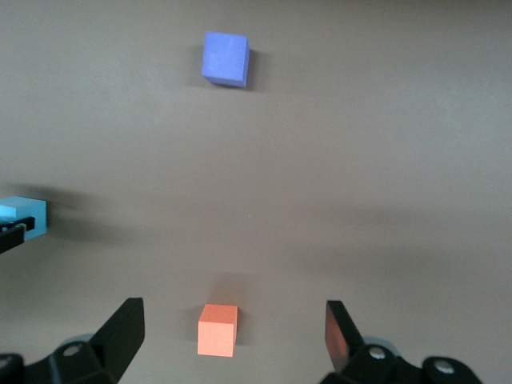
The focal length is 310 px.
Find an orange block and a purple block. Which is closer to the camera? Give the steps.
Orange block: pixel (218, 329), depth ~ 52.4 cm
Purple block: pixel (226, 58), depth ~ 43.7 cm
Depths: 43.7 < 52.4
Answer: purple block
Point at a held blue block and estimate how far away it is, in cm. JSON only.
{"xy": [22, 214], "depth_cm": 49.4}
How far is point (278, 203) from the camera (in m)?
0.538
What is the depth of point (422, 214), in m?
0.535
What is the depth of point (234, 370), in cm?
60.4
